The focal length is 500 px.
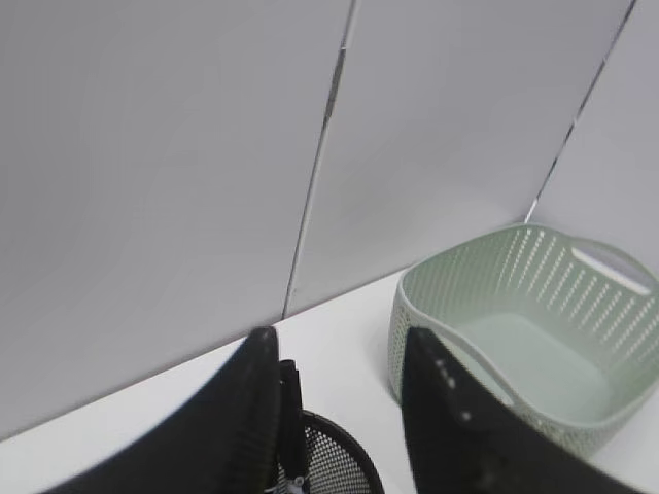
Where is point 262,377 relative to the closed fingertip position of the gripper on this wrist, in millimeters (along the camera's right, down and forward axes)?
(-15, -4, -26)

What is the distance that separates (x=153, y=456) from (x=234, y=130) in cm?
23.2

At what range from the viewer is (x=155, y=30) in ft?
0.739

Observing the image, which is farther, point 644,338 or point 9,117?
point 644,338

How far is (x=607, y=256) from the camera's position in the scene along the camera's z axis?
1.453 feet

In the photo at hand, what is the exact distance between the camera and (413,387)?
10.6 centimetres

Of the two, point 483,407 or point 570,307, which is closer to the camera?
point 483,407

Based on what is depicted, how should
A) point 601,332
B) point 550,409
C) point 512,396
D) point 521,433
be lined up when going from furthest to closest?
point 601,332
point 550,409
point 512,396
point 521,433

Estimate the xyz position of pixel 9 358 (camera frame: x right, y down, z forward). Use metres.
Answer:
(-0.167, 0.068, 0.267)

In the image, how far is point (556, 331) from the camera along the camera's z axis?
458mm

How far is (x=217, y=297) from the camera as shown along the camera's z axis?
0.353 metres

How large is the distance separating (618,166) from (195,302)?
48.0cm

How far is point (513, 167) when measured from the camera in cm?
54.9

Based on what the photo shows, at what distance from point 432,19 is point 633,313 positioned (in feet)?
0.928

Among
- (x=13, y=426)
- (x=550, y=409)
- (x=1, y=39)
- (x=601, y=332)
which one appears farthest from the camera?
(x=601, y=332)

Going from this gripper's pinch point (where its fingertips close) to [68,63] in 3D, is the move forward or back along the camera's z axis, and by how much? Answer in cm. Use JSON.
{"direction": "forward", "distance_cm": 8.9}

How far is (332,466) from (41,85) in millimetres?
198

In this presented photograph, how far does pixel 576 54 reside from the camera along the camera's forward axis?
492 mm

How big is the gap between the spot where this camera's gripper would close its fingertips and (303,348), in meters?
0.284

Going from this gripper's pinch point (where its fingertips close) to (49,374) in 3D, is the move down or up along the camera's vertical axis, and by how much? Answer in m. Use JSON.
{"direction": "down", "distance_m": 0.051}

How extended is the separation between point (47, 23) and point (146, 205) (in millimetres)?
102

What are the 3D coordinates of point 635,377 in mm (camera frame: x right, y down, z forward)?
(240, 117, 401)

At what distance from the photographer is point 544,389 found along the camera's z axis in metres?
0.406

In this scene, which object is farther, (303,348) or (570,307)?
(570,307)

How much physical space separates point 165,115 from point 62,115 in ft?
0.152

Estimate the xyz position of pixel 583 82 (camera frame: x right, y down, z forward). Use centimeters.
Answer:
(26.9, -15.4, 54.3)

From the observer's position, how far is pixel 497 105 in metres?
0.453
